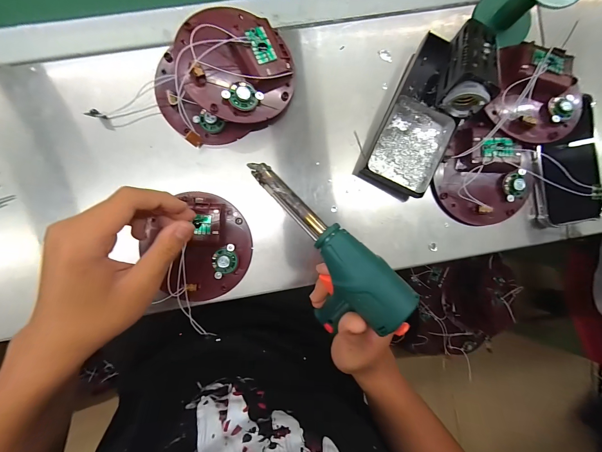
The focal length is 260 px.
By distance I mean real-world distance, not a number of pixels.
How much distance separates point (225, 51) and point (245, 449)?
371mm

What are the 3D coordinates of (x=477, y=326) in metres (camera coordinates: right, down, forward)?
(0.440, 0.251, 0.650)

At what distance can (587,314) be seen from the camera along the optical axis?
65.2cm

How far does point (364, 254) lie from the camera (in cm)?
20.0

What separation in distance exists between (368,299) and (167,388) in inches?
9.94

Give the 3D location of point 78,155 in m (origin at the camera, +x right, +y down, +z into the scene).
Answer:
(-0.484, -0.154, 0.567)

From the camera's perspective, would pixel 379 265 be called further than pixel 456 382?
No

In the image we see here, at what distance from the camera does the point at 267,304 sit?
394 mm

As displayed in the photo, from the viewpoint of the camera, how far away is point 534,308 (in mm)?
1028

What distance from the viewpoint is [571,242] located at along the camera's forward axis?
2.184 feet

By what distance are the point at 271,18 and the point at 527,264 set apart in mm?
1219

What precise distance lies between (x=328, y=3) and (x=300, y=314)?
40.0cm

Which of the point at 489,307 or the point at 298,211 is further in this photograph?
the point at 489,307

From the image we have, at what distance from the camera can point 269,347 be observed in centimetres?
37.2

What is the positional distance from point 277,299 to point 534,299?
113.6 centimetres

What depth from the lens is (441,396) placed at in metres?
1.145

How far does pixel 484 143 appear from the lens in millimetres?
294

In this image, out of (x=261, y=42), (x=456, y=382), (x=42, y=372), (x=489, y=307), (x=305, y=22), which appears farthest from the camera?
(x=456, y=382)

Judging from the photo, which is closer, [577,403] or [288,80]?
[288,80]

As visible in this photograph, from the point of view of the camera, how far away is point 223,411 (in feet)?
0.799

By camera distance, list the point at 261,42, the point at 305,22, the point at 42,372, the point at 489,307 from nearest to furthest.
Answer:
the point at 42,372, the point at 261,42, the point at 305,22, the point at 489,307

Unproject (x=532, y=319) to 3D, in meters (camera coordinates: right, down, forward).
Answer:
(0.936, 0.376, 1.054)

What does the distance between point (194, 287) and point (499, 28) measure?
0.475m
